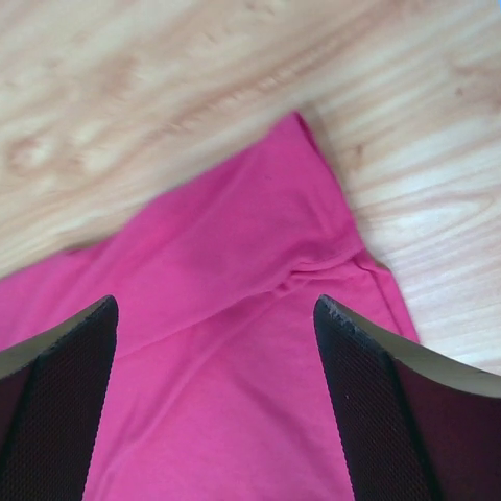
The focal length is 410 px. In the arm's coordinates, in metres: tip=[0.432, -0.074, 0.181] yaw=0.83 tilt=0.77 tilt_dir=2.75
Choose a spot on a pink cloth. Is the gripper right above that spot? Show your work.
Pink cloth: pixel (218, 412)
Going straight down, the gripper lands at: (285, 246)
Gap right in the image ≈ -0.054 m
Gap up in the image ≈ -0.146 m
Image right, in the arm's axes = (cos(yaw), sin(yaw)) = (cos(0.83), sin(0.83)) = (0.675, 0.738)
Image up, in the arm's axes = (-sin(yaw), cos(yaw)) = (-0.738, 0.675)
Move = gap right × image right + gap up × image up = -0.054 × (0.675, 0.738) + (-0.146) × (-0.738, 0.675) = (0.071, -0.138) m
Goal = tip + move = (0.432, -0.074) + (0.071, -0.138) = (0.503, -0.212) m
Length of the move = √(0.071² + (-0.138)²) = 0.155 m
Lined up (within 0.02 m)? 0.155 ≥ 0.02, so no
